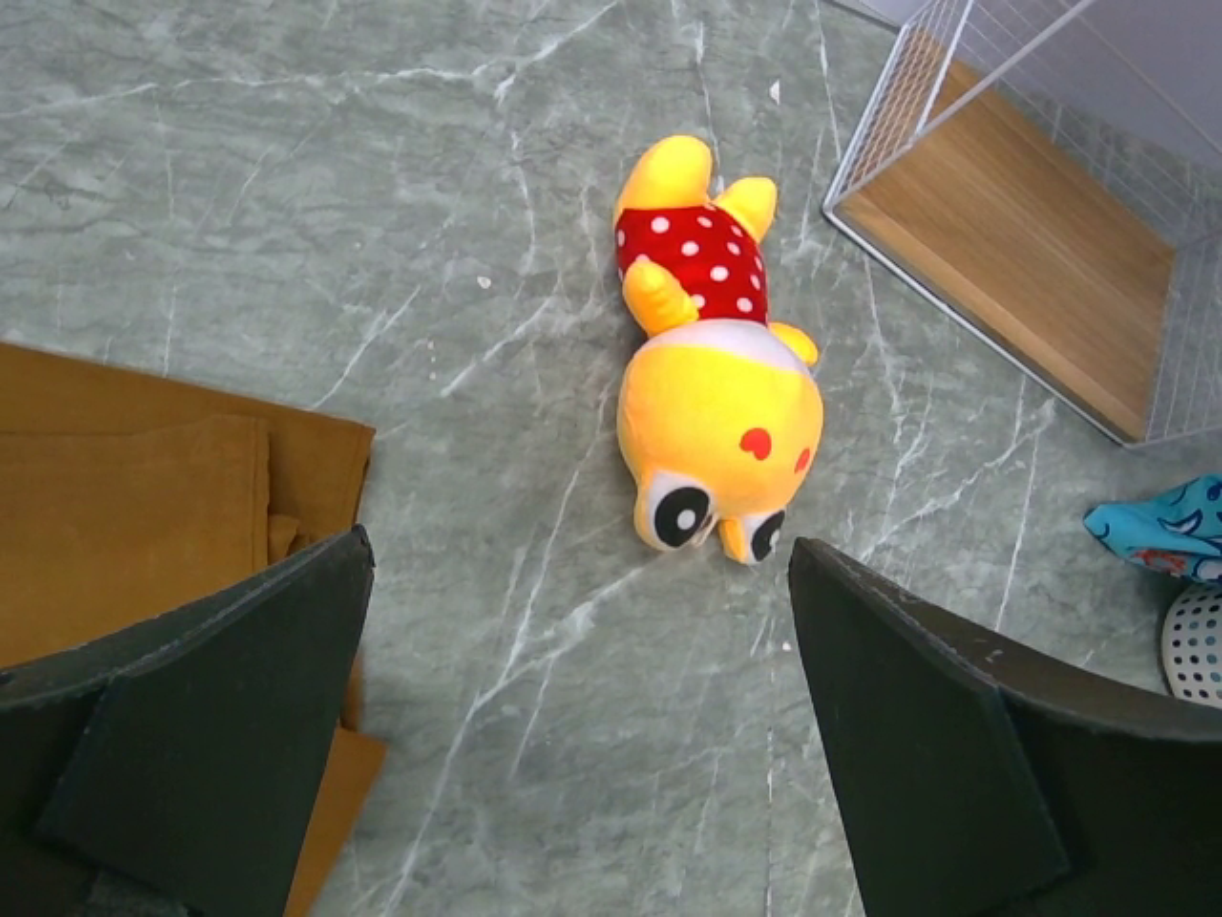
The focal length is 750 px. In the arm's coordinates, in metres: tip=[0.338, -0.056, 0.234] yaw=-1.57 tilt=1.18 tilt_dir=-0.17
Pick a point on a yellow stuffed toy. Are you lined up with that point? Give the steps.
Yellow stuffed toy: at (718, 400)
Where the gripper would land, going straight down: (416, 613)
Offset right in the picture ≈ 0.110 m
Offset up in the picture ≈ 0.090 m
Picture right, in the arm's axes = (cos(yaw), sin(yaw)) = (cos(-1.57), sin(-1.57)) = (0.001, -1.000)
Picture up, in the arm's axes = (-sin(yaw), cos(yaw)) = (1.000, 0.001)
Move = offset right × picture right + offset up × picture up = 0.110 × (0.001, -1.000) + 0.090 × (1.000, 0.001) = (0.090, -0.110) m
New position = tip + move = (0.338, -0.056) + (0.090, -0.110) = (0.428, -0.166) m
Length of the move = √(0.090² + (-0.110)²) = 0.142 m
Lined up (within 0.02 m)? 0.142 ≥ 0.02, so no
